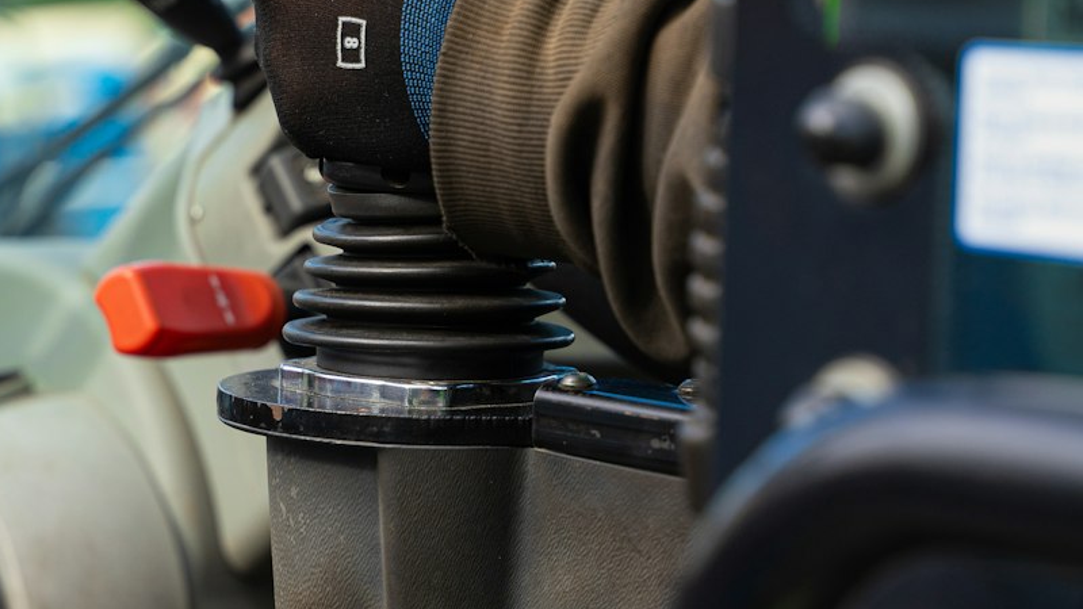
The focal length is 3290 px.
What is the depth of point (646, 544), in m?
1.040
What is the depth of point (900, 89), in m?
0.750
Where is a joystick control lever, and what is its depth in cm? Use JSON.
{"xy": [398, 336], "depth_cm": 106.1}
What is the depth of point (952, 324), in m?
0.747
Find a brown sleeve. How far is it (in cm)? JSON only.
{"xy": [580, 108], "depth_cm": 93.2}
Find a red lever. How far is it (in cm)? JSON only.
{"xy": [188, 309], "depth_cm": 114.7}
